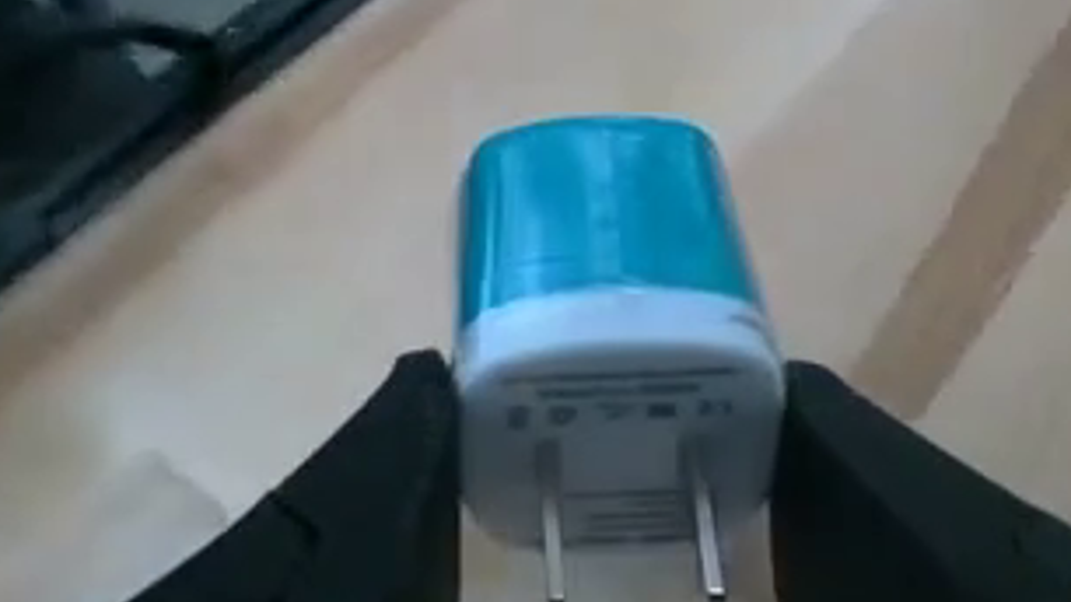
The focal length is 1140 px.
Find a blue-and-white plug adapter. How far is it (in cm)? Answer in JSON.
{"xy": [614, 316], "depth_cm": 9.4}
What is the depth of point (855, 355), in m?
0.140
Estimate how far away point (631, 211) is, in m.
0.104
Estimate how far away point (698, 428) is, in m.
0.096
